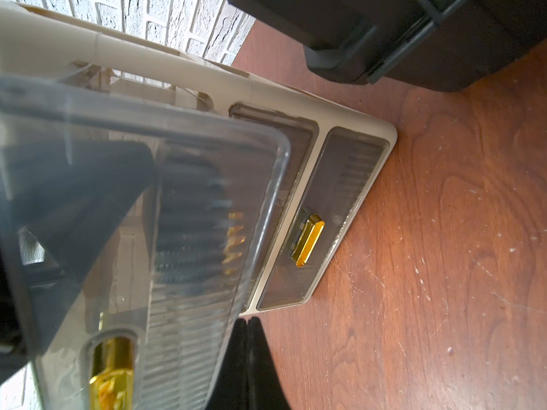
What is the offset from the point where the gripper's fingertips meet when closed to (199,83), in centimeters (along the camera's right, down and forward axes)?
(-2.7, -10.3, 1.1)

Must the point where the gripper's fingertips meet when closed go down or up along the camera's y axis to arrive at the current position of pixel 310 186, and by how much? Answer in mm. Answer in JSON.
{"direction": "up", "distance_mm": 63}

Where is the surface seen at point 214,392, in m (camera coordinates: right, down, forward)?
(-0.016, 0.047, 0.061)

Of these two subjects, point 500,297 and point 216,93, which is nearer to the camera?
point 216,93

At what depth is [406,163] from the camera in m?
0.195

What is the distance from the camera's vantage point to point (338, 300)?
250 mm

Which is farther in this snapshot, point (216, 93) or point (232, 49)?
point (232, 49)

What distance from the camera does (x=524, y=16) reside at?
0.108 m

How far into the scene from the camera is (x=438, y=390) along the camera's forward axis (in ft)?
0.573

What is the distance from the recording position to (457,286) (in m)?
0.167

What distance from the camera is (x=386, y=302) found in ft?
0.678

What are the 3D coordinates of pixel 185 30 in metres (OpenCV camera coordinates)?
(-0.194, -0.356, 0.482)

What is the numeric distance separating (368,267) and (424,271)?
0.151 ft

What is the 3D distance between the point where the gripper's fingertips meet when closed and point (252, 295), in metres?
0.132

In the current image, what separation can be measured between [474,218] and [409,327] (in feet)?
0.292

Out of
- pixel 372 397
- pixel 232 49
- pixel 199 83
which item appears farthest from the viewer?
pixel 232 49

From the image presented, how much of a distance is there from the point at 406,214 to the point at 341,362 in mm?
156

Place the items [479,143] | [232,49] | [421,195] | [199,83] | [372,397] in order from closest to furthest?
[199,83], [479,143], [421,195], [372,397], [232,49]

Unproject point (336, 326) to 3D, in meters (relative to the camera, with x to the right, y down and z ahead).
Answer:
(0.064, 0.119, 0.252)

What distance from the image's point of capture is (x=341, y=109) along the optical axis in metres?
0.160

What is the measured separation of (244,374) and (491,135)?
0.185 m

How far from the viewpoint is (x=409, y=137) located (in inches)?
7.62

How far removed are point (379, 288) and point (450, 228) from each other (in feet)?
0.241

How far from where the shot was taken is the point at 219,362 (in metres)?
0.127

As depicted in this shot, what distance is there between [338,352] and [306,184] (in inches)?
6.98

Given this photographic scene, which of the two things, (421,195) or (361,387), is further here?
(361,387)

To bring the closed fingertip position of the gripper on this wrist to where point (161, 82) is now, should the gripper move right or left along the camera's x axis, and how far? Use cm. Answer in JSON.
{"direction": "left", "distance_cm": 4.4}
